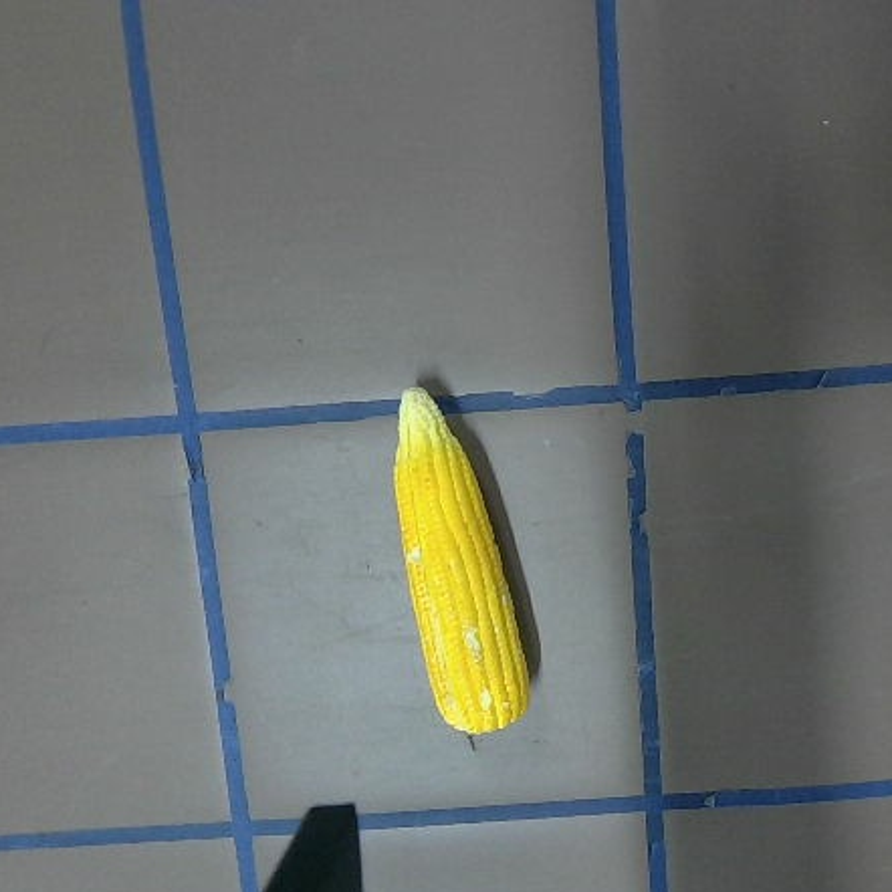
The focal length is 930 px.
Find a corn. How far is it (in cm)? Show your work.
Pixel: (463, 604)
Edges: (415, 388), (490, 729)
Size in the image = sqrt((490 - 415)^2 + (729 - 388)^2) = 349 px
Real size ≈ 19.0 cm
Distance = focal length * real size / size in the image = 930 * 19.0 / 349 = 50.6 cm
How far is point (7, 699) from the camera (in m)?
0.532
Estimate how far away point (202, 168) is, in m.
0.482
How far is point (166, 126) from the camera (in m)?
0.478
